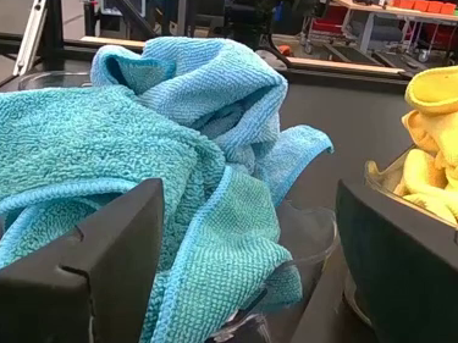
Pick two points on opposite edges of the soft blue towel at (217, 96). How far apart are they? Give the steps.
True size ≈ 12.7 cm
Endpoints: (144, 48), (311, 158)
Size in the image = √((311 - 144)² + (158 - 48)²) = 200 px
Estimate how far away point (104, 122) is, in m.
0.20
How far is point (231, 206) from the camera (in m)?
0.19
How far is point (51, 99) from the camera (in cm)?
21.7
